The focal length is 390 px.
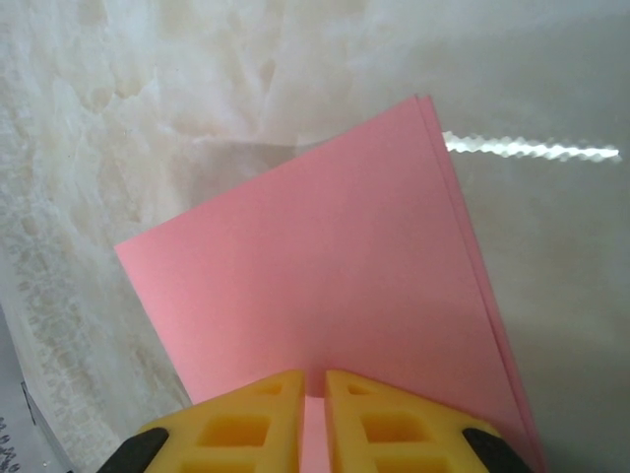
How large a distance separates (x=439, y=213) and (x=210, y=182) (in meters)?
0.066

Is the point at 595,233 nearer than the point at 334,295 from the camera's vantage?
Yes

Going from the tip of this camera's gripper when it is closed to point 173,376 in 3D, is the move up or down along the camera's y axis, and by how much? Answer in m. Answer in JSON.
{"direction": "down", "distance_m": 0.022}

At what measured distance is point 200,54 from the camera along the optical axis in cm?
9.5

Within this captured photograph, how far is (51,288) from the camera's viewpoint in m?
0.275

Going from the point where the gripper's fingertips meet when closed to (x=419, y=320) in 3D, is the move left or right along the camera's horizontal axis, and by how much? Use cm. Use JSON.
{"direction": "right", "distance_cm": 1.9}

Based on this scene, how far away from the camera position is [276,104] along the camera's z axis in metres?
0.082

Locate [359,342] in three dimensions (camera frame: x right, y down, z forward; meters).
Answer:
(0.009, 0.021, 0.082)

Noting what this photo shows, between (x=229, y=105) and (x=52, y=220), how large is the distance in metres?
0.191

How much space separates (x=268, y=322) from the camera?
0.100 meters

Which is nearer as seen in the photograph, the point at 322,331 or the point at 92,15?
the point at 322,331

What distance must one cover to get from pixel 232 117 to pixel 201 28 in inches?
0.90

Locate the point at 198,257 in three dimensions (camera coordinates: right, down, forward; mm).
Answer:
(-34, 5, 113)

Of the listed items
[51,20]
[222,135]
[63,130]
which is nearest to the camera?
[222,135]

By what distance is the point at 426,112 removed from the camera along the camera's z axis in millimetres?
60

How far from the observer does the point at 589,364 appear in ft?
0.178

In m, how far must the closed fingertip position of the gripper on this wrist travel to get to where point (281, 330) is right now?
0.016

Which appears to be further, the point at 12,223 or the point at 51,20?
the point at 12,223

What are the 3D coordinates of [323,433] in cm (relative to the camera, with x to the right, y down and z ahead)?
(0.2, 4.9, 9.8)

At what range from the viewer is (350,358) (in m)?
0.085

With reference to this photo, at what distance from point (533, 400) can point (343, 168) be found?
0.050 m

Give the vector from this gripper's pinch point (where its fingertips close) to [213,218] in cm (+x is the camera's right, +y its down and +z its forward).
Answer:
(-2.8, -4.1, 1.0)

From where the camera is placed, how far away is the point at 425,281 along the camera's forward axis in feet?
0.223

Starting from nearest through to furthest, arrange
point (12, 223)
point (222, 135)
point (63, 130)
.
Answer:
point (222, 135), point (63, 130), point (12, 223)

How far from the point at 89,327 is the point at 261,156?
0.672 ft

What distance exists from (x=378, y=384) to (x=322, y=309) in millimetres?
20

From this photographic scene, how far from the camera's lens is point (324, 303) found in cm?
8.6
